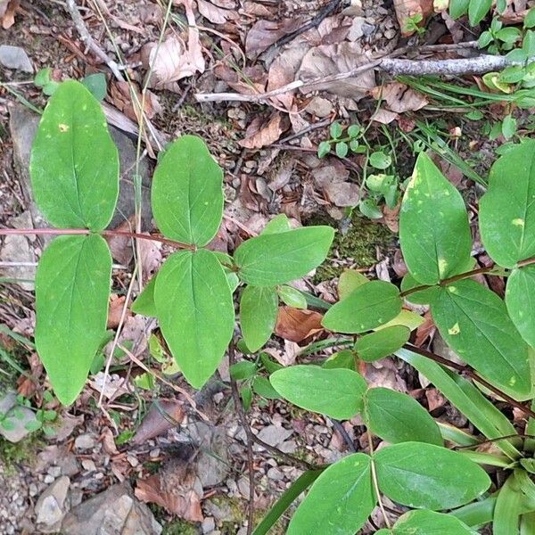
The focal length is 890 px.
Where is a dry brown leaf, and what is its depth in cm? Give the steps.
Position in the image: (337, 65)
Endpoints: (301, 62), (374, 78)
Size in pixels = √((374 - 301)² + (78 - 62)²) = 75 px
Physical size ≈ 4.5 cm
Depth = focal length × physical size / size in pixels = 890 × 4.5 / 75 = 53.4 cm
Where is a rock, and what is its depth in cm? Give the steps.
Position in the image: (127, 160)
Endpoints: (12, 140), (150, 197)
Size in pixels = √((150 - 12)² + (197 - 140)²) = 149 px
Physical size ≈ 8.8 cm
Depth = focal length × physical size / size in pixels = 890 × 8.8 / 149 = 52.6 cm
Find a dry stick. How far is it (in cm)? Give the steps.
Position in the image: (388, 68)
Endpoints: (195, 97), (522, 62)
Size in pixels = √((522 - 195)² + (97 - 62)²) = 329 px
Physical size ≈ 19.3 cm
Depth = focal length × physical size / size in pixels = 890 × 19.3 / 329 = 52.2 cm
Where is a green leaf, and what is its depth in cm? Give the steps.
Position in the image: (71, 309)
Endpoints: (62, 402), (78, 236)
Size in pixels = √((78 - 62)² + (402 - 236)²) = 167 px
Physical size ≈ 7.1 cm
Depth = focal length × physical size / size in pixels = 890 × 7.1 / 167 = 37.8 cm
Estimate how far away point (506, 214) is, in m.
0.393
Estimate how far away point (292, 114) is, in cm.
53.1
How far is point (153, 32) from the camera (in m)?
0.528
